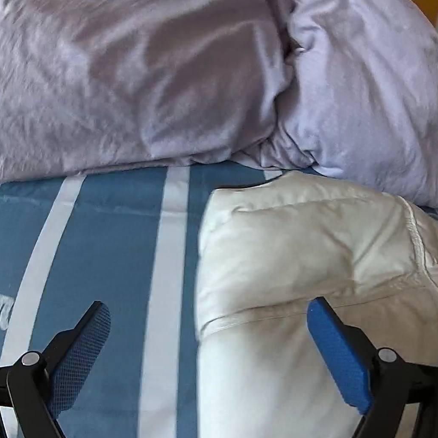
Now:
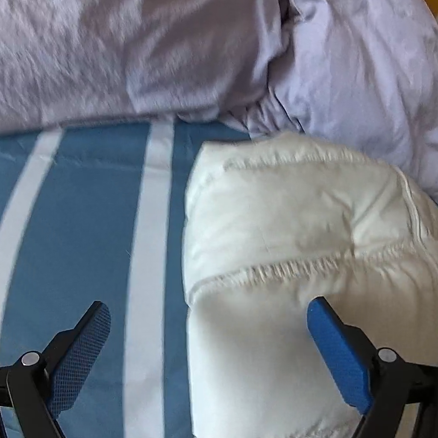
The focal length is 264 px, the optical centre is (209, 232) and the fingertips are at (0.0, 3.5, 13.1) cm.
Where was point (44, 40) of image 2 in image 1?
[58, 92]
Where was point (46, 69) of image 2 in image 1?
[63, 119]
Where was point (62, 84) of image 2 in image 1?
[79, 133]
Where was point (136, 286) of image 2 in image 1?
[153, 324]
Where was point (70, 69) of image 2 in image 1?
[85, 119]
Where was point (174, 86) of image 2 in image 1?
[185, 131]
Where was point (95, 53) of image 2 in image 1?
[107, 103]
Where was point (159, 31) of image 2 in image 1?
[165, 79]
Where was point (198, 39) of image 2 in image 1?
[203, 84]
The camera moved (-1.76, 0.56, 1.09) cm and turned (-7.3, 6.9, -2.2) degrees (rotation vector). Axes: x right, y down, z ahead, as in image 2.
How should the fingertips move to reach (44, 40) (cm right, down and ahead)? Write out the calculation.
In image 1: (58, 92)
Lens distortion: too large to triangulate
Depth: about 16.1 cm
Right of the camera: about -15.5 cm
Down from the camera: about -18.0 cm
Offset = (right, down, depth) - fingertips = (-15.5, -18.0, 16.1) - (0.0, 3.5, 13.1) = (-15.5, -21.5, 3.0) cm
Would the fingertips close on that exact spot? no
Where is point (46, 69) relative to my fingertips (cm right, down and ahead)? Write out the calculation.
In image 1: (63, 119)
Lens distortion: too large to triangulate
Depth: about 18.8 cm
Right of the camera: about -16.3 cm
Down from the camera: about -16.3 cm
Offset = (right, down, depth) - fingertips = (-16.3, -16.3, 18.8) - (0.0, 3.5, 13.1) = (-16.3, -19.8, 5.7) cm
Would the fingertips close on that exact spot? no
